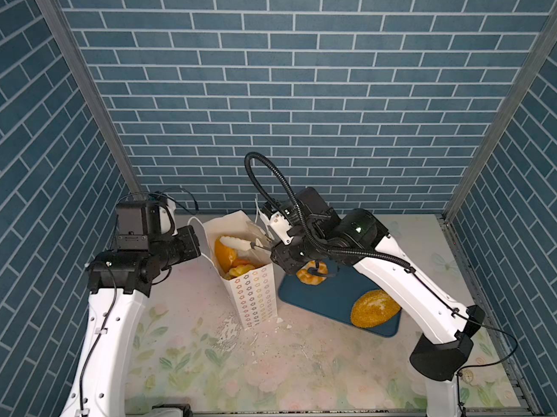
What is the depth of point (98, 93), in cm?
91.2
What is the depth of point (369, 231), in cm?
48.4
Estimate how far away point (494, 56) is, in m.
0.84
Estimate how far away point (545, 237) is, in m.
0.81
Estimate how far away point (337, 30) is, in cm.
78.9
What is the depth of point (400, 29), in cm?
78.8
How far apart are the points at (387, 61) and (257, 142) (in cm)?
44.6
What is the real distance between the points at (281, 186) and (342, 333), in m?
0.60
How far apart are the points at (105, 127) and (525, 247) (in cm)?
128.4
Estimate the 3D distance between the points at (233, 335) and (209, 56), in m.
0.78
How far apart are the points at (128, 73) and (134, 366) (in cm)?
81.7
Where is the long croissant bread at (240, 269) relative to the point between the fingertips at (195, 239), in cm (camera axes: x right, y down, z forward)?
9.2, 7.8, 8.7
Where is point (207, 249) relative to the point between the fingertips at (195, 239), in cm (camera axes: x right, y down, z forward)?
1.0, 2.5, 6.8
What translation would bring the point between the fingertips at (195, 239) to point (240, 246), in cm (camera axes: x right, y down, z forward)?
10.0, 1.8, 2.8
